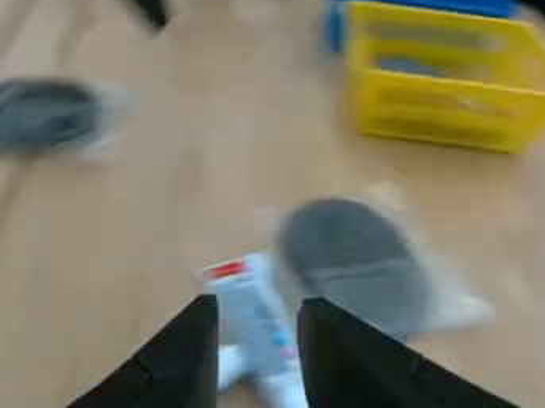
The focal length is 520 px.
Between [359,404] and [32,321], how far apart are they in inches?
7.61

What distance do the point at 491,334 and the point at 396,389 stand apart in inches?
8.90

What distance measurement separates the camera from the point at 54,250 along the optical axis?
10.05 inches

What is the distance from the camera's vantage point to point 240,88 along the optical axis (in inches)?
15.58

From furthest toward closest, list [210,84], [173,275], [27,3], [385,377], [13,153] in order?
[27,3] > [210,84] > [13,153] > [173,275] > [385,377]

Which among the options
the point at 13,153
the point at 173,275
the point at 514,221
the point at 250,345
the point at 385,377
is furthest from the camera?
the point at 514,221

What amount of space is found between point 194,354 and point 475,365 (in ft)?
0.70

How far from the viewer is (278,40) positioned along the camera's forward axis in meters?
0.46

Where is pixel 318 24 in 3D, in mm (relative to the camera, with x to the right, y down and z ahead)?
(40, -163, 493)

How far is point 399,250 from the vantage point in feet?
0.95

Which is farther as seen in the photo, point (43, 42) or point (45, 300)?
point (43, 42)

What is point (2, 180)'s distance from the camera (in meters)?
0.28

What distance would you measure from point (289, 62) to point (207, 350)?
1.255 feet

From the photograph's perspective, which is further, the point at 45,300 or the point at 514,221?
the point at 514,221

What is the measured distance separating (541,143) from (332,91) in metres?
0.15

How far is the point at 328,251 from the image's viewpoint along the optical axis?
0.28 m

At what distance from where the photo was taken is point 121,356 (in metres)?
0.22

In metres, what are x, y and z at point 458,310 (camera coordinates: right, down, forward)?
(0.093, 0.054, 0.277)

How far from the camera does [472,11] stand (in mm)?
450

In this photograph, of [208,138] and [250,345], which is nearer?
[250,345]

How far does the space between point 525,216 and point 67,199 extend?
277mm

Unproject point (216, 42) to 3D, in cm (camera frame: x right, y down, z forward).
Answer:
(-4.8, -13.5, 44.0)

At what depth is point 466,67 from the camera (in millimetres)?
452
